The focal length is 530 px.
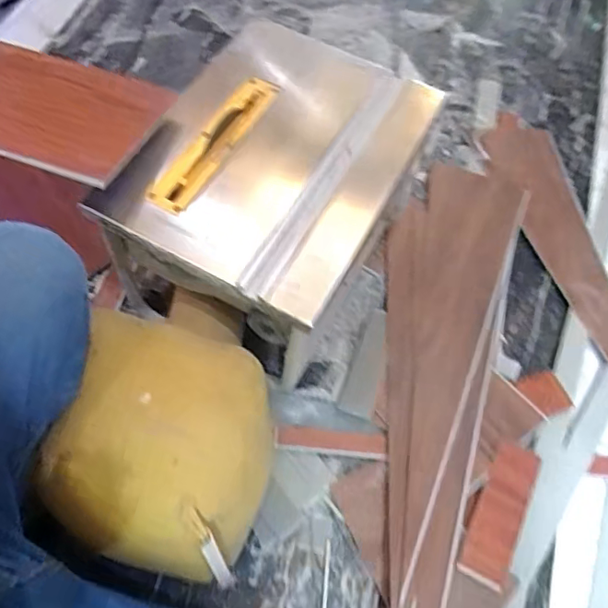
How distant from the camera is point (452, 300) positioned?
2.946 feet

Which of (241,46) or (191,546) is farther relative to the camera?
(241,46)

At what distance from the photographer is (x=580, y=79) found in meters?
1.26

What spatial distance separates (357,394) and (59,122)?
54.1 centimetres

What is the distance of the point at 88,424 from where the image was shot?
0.50m

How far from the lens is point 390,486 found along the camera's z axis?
74.1cm

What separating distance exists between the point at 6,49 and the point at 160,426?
0.55m

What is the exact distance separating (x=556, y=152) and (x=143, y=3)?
1061 millimetres

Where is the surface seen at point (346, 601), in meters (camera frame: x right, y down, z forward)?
(0.055, 0.392, 0.689)

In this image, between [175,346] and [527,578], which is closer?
[175,346]

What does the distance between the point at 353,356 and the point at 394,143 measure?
0.35 meters

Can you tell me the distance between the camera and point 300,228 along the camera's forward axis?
2.019 ft

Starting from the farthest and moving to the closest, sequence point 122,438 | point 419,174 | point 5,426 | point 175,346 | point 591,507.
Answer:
1. point 419,174
2. point 591,507
3. point 175,346
4. point 122,438
5. point 5,426

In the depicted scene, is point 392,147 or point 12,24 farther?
point 12,24

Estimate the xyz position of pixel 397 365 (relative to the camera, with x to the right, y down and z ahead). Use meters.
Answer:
(0.143, 0.097, 0.830)

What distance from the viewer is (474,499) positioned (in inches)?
28.72

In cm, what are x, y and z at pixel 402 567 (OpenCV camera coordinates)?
(12.5, 34.2, 68.2)

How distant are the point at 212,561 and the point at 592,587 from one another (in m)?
0.56

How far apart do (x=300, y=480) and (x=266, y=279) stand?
32.2cm

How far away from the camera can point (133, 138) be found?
603mm

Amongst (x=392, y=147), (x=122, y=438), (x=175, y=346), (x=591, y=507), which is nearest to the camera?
(x=122, y=438)

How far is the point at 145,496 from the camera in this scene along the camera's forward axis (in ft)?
1.53

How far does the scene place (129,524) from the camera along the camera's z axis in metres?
0.48
